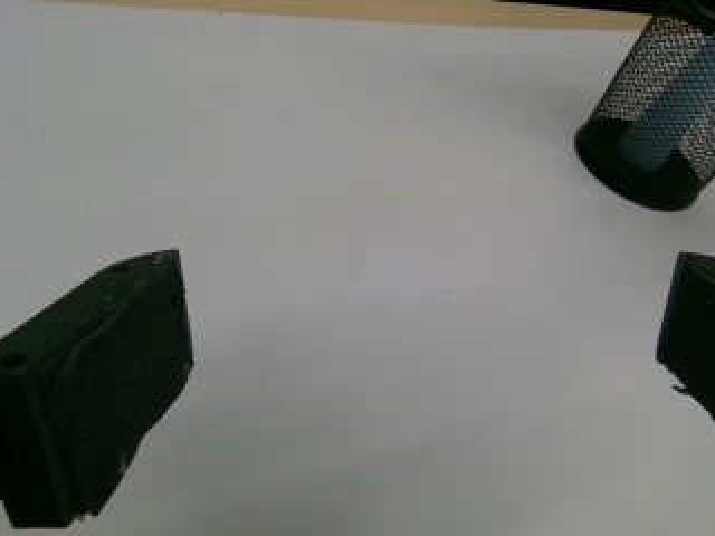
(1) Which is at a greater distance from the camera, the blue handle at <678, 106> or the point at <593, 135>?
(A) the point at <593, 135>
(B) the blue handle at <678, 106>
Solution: A
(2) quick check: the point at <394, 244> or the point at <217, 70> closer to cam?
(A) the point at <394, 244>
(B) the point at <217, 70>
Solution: A
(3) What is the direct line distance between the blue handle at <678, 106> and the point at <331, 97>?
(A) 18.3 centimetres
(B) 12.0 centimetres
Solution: A
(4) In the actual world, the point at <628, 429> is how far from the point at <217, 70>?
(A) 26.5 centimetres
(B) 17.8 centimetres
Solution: A
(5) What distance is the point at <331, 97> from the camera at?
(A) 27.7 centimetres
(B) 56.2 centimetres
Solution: A
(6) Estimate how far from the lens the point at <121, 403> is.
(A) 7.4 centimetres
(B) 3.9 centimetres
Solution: A
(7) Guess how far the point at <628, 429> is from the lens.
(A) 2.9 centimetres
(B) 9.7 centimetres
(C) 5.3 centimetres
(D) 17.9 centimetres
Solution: D
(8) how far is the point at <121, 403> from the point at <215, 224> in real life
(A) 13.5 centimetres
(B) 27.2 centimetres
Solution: A
